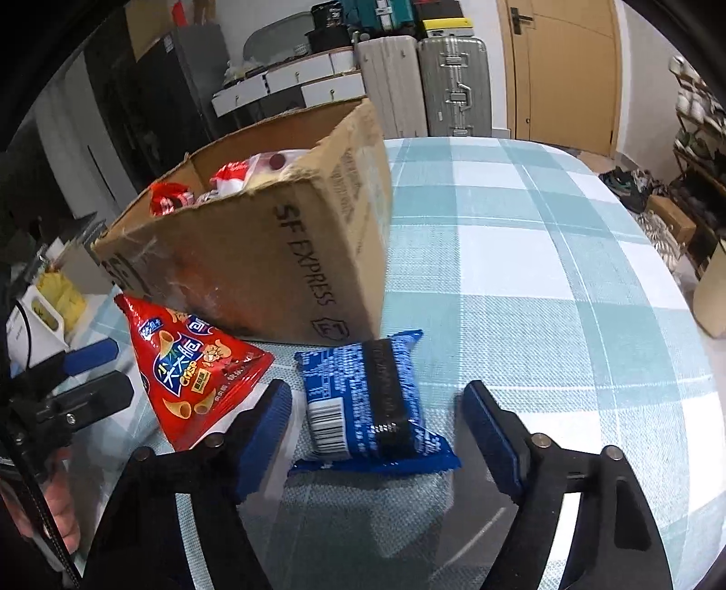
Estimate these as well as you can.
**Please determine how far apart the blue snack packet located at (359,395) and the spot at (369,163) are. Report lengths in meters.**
0.136 metres

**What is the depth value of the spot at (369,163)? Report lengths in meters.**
0.158 metres

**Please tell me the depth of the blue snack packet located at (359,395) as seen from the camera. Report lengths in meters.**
0.116 metres

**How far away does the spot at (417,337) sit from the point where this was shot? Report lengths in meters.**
0.155 metres

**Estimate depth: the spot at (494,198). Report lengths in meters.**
0.253 metres

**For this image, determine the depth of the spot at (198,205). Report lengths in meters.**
0.089 metres

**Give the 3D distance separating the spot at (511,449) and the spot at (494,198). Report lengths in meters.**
0.257 metres

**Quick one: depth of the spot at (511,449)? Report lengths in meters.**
0.068 metres

